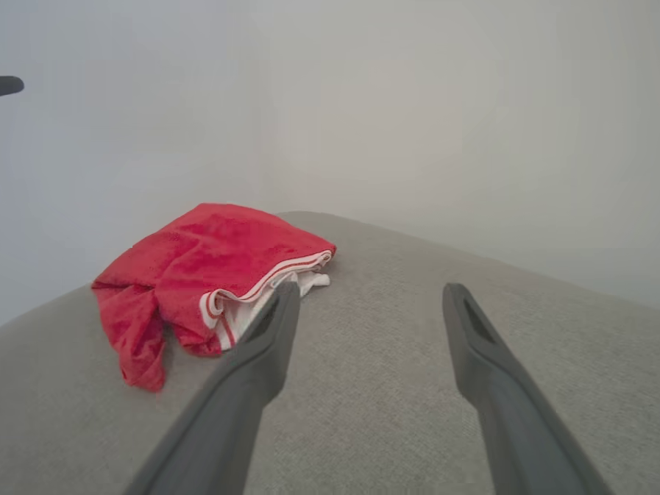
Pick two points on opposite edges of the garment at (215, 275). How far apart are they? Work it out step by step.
Real size ≈ 20.2 cm
Edge pixels: (109, 340), (295, 228)
Apparent size = √((295 - 109)² + (340 - 228)²) = 217 px
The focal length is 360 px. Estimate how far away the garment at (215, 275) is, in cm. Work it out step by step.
Depth = focal length × real size / apparent size = 360 × 20.2 / 217 = 33.5 cm
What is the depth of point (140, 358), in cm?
27.7
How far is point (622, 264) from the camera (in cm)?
50.6
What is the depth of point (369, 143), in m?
0.727
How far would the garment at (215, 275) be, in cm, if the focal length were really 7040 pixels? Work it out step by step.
Depth = focal length × real size / apparent size = 7040 × 20.2 / 217 = 655.3 cm
